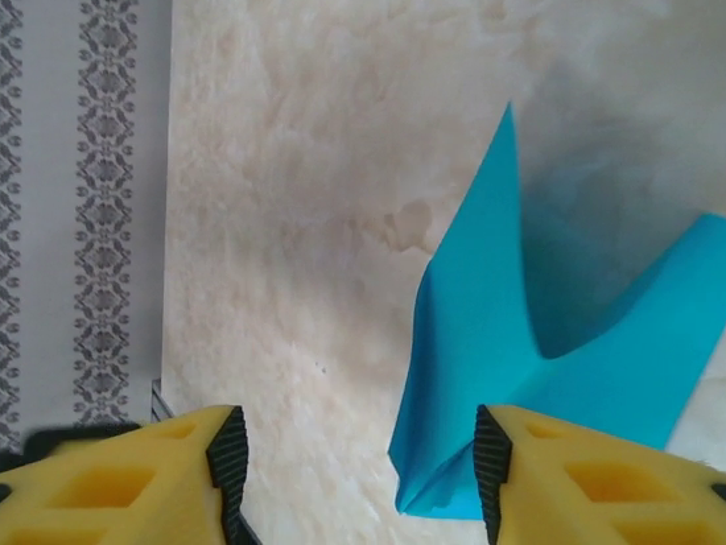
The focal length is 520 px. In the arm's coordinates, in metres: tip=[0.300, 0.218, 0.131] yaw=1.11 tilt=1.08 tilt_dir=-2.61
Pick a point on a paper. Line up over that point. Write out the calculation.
Paper: pixel (626, 383)
Where the gripper would land: (684, 360)
Offset right in the image ≈ -0.017 m
Offset up in the image ≈ -0.010 m
Image right, in the arm's axes = (cos(yaw), sin(yaw)) = (cos(1.11), sin(1.11)) = (0.445, 0.896)
Image up, in the arm's axes = (-sin(yaw), cos(yaw)) = (-0.896, 0.445)
Move = offset right · image right + offset up · image up = -0.017 · (0.445, 0.896) + (-0.010) · (-0.896, 0.445) = (0.001, -0.020) m
New position = tip + move = (0.300, 0.218) + (0.001, -0.020) = (0.301, 0.198) m
Distance to move = √(0.001² + (-0.020)²) = 0.02002 m
Already lined up (within 0.02 m)? 0.02002 ≥ 0.02, so no
